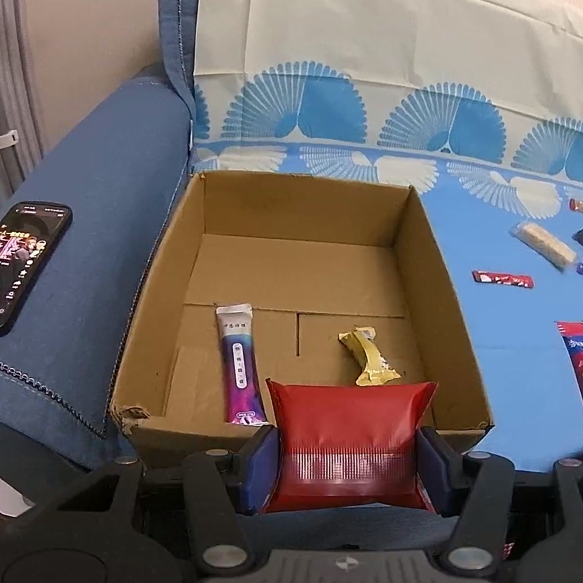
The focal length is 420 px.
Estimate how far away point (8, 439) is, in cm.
23.2
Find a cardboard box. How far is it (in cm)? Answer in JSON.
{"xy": [298, 301], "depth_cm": 48.9}
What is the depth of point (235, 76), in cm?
62.2
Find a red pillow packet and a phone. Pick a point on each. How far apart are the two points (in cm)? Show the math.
Red pillow packet: at (349, 444), depth ~ 14.3 cm
Phone: at (8, 261), depth ~ 26.9 cm
Offset across the image ~ 31.5 cm
Depth offset = 26.9 - 14.3 = 12.6 cm
Distance = sqrt(offset across the image**2 + depth offset**2) = sqrt(31.5**2 + 12.6**2) = 33.9 cm
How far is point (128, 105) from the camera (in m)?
0.532
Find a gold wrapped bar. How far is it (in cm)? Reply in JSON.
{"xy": [367, 356], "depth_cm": 40.6}
